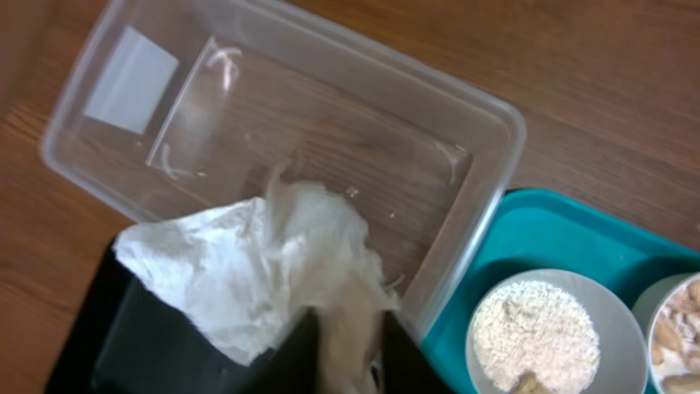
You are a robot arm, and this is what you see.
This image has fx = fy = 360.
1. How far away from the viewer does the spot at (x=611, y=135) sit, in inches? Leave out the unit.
11.9
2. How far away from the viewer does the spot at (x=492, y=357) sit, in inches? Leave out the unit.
11.3
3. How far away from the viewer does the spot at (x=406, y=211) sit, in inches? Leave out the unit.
12.7
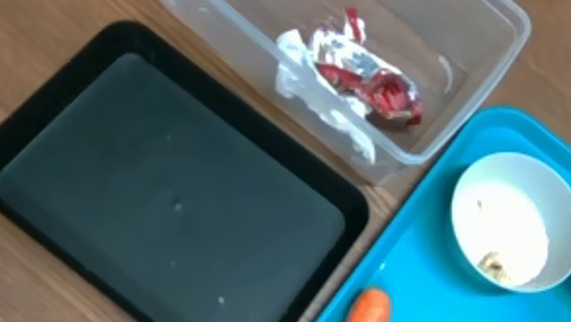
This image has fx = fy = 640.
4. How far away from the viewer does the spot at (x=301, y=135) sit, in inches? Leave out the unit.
22.4
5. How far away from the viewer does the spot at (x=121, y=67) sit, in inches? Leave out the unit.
22.2
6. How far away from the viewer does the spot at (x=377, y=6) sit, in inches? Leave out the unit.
24.7
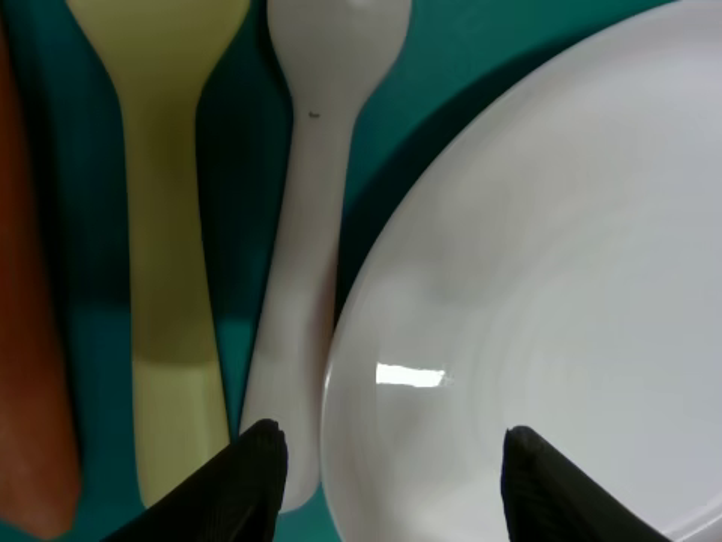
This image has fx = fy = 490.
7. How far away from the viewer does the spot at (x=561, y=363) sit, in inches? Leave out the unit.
5.1
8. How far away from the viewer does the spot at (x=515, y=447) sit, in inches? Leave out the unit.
3.4
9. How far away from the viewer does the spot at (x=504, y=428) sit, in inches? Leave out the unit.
5.3
